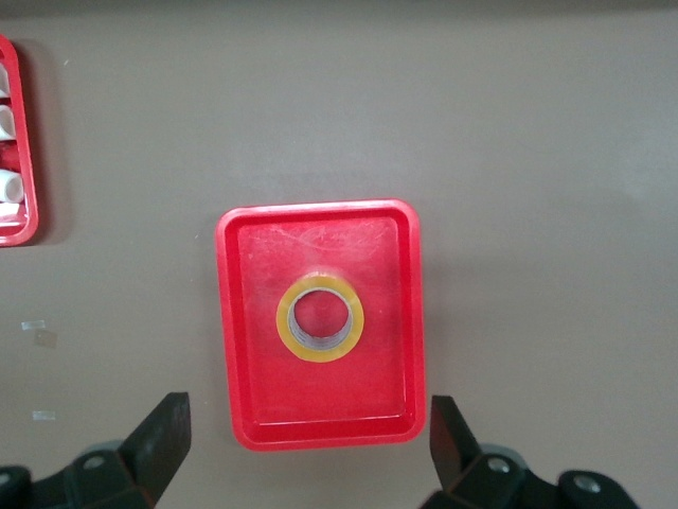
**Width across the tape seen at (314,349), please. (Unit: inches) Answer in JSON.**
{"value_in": 4.3}

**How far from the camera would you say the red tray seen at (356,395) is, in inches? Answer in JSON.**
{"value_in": 22.9}

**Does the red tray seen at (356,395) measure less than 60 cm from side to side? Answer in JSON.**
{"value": true}

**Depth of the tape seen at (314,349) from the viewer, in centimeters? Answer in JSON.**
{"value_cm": 52.7}

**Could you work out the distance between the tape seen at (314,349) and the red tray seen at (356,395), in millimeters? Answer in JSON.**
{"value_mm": 110}

